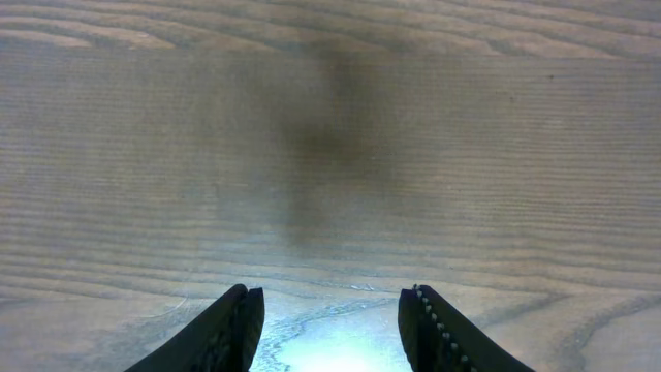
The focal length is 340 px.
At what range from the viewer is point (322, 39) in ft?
0.834

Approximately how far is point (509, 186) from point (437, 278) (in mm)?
86

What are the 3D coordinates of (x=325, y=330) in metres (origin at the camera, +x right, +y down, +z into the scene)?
(-0.005, 0.097, 0.225)

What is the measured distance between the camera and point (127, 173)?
9.22 inches

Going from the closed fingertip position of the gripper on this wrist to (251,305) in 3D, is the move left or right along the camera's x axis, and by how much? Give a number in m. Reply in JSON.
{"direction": "left", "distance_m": 0.019}

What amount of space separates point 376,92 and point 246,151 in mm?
105

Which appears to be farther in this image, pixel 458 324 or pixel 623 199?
pixel 623 199

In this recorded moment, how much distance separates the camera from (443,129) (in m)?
0.248

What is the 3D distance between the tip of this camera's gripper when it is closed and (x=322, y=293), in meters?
0.139

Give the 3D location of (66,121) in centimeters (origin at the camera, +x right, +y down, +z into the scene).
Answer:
(-19.1, -4.6, 23.8)

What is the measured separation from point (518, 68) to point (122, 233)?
12.39 inches

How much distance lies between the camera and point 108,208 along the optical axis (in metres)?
0.230

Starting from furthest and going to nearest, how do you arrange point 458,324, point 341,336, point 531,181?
point 531,181
point 341,336
point 458,324

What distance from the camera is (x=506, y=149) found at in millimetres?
248

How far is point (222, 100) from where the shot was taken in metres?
0.244

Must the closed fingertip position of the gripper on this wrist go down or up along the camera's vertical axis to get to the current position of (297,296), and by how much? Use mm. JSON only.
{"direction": "down", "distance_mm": 41}

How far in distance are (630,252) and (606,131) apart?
0.091 meters

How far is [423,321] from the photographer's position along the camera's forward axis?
0.076 m

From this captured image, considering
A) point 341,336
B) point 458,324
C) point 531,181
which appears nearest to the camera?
point 458,324

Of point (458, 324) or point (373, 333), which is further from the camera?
point (373, 333)

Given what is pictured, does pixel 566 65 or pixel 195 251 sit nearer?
pixel 195 251

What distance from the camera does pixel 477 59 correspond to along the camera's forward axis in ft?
0.843

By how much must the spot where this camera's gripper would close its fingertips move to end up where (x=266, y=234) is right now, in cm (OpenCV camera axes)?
(-4.5, -0.1, 13.7)

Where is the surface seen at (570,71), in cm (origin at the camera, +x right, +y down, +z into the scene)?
(18.5, -8.9, 25.9)

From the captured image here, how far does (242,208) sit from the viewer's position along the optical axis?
0.234 metres

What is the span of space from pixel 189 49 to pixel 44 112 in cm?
11.2

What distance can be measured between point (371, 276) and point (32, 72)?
0.285 meters
